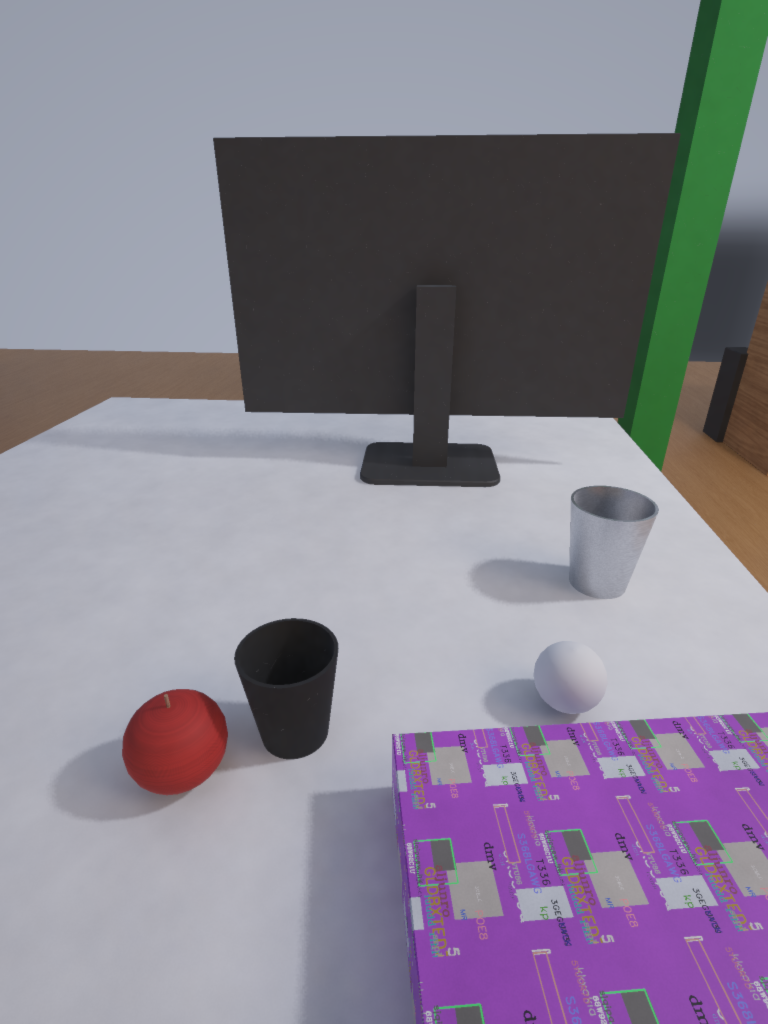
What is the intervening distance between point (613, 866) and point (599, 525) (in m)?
0.323

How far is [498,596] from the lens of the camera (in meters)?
0.598

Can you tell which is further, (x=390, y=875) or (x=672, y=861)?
(x=390, y=875)

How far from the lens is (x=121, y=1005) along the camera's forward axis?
28.4cm

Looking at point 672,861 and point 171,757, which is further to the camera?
point 171,757

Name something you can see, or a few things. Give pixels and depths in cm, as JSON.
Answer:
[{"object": "cup", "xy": [606, 539], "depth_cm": 55.3}]

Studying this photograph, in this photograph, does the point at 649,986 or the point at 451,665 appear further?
the point at 451,665

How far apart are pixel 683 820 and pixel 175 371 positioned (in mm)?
4436

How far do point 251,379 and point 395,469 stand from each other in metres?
0.267

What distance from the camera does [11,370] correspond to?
423.9cm

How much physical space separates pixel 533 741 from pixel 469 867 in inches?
3.79

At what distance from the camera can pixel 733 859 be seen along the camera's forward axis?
29.6cm

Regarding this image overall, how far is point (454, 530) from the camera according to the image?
72.9cm

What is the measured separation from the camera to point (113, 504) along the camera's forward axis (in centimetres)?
79.8

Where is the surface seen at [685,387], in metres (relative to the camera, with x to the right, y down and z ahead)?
(2.040, -0.843, 3.763)

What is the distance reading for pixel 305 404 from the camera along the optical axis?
88.8cm

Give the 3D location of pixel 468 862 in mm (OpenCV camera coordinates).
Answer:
(45, 186, 295)

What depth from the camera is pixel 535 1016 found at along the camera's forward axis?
0.778 feet
